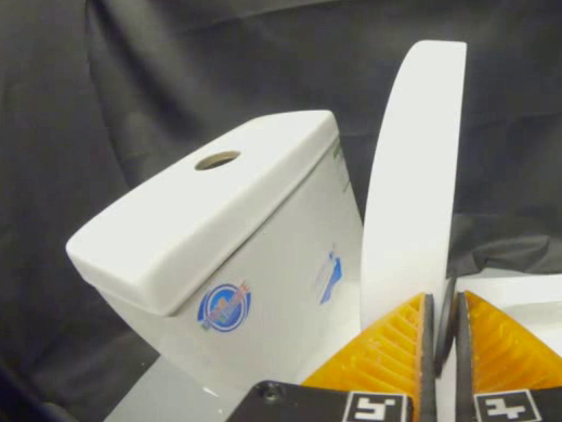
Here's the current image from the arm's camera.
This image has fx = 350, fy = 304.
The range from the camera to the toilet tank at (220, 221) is 25 centimeters.
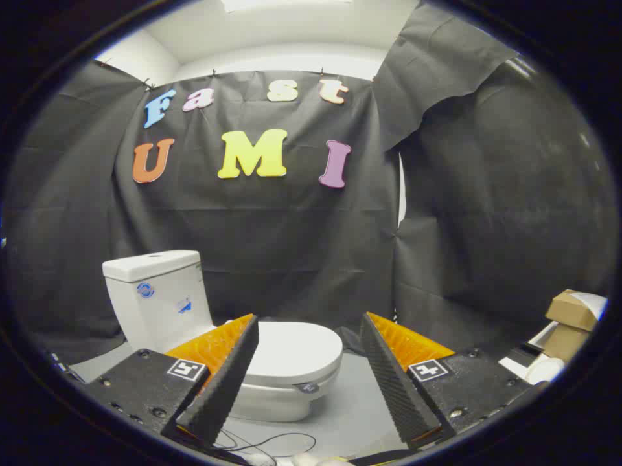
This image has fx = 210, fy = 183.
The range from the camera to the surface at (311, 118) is 108 centimeters.
